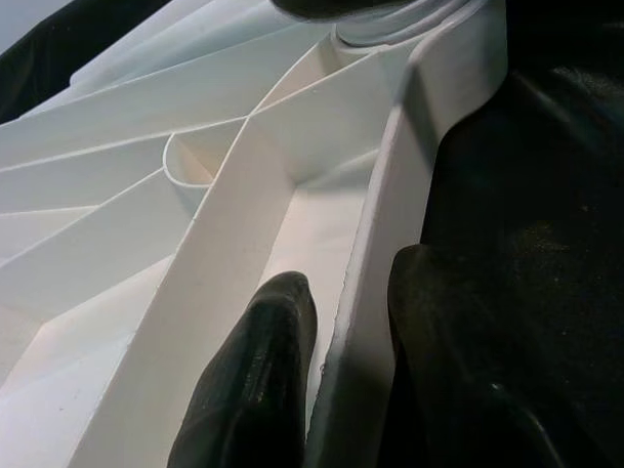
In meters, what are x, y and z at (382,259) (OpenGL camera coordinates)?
(0.016, -0.006, -0.094)

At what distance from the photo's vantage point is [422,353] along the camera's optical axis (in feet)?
0.233

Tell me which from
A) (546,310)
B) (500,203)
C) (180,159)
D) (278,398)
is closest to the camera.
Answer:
(278,398)

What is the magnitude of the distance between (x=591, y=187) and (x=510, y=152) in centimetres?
2.5

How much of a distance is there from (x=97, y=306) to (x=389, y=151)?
0.130m

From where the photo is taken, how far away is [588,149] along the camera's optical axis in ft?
0.375

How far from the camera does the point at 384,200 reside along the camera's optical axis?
101mm

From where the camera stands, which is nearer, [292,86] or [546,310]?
[546,310]

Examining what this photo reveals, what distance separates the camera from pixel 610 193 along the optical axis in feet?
0.344

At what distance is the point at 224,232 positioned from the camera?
14.3cm

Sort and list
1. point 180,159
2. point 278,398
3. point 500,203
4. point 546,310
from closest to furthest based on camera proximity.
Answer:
point 278,398
point 546,310
point 500,203
point 180,159

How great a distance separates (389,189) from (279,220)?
0.171 ft

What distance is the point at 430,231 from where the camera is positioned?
122mm

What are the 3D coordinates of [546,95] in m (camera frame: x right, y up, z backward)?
(0.073, 0.043, -0.131)

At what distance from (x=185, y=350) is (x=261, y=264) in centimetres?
4.3

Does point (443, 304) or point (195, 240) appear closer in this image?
point (443, 304)

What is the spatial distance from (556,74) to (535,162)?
3.7 centimetres

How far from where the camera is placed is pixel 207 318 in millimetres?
129

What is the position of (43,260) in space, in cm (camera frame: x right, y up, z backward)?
(-10.8, -1.1, -16.8)

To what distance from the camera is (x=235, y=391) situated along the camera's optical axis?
6.1 cm

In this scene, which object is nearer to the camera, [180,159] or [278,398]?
[278,398]

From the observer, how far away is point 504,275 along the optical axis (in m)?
0.103
